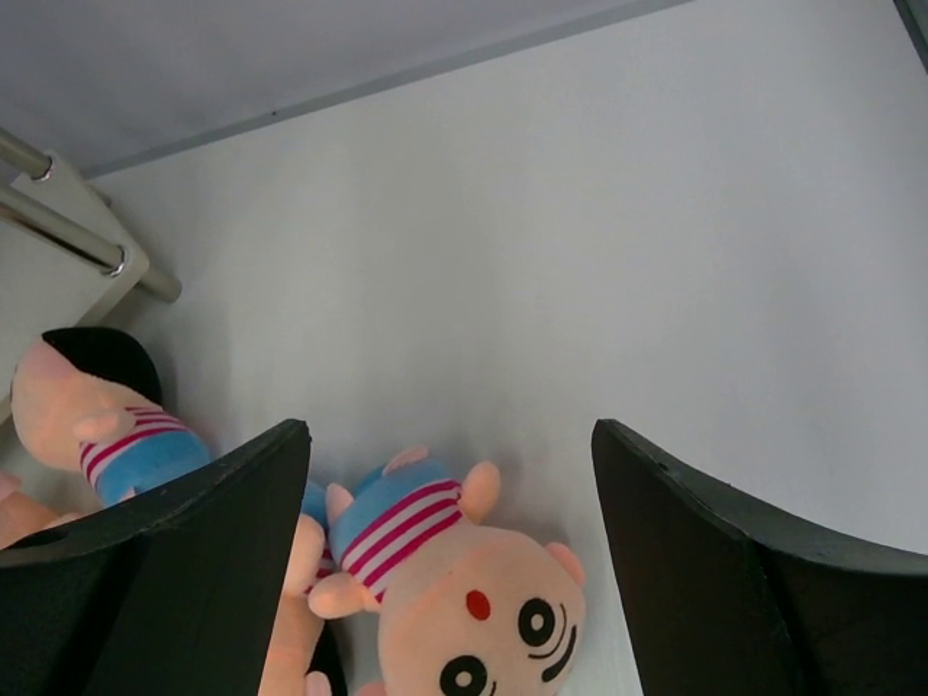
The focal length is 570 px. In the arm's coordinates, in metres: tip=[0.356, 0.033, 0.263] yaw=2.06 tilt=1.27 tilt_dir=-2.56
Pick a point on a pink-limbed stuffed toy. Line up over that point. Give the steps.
Pink-limbed stuffed toy: pixel (482, 605)
Going straight down, the gripper lands at: (561, 518)
Error right in the image ~ -0.031 m
Error up in the image ~ -0.049 m
Image right, in the arm's axes = (cos(yaw), sin(yaw)) = (cos(2.06), sin(2.06)) = (-0.470, 0.883)
Image up, in the arm's axes = (-sin(yaw), cos(yaw)) = (-0.883, -0.470)
Move = error right * image right + error up * image up = -0.031 * (-0.470, 0.883) + (-0.049) * (-0.883, -0.470) = (0.058, -0.004) m
Target = tip + move = (0.356, 0.033) + (0.058, -0.004) = (0.414, 0.029) m
Length of the move = sqrt(0.058**2 + (-0.004)**2) = 0.058 m
Lined up before the move (within 0.02 m)? 0.058 >= 0.02, so no
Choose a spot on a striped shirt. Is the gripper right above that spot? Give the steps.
Striped shirt: pixel (152, 421)
Going straight down, the gripper lands at: (561, 518)
Error right in the image ~ -0.280 m
Error up in the image ~ 0.066 m
Image right, in the arm's axes = (cos(yaw), sin(yaw)) = (cos(2.06), sin(2.06)) = (-0.470, 0.883)
Image up, in the arm's axes = (-sin(yaw), cos(yaw)) = (-0.883, -0.470)
Move = error right * image right + error up * image up = -0.280 * (-0.470, 0.883) + 0.066 * (-0.883, -0.470) = (0.073, -0.278) m
Target = tip + move = (0.356, 0.033) + (0.073, -0.278) = (0.429, -0.245) m
Length of the move = sqrt(0.073**2 + (-0.278)**2) = 0.287 m
Lined up (within 0.02 m)? 0.287 >= 0.02, so no
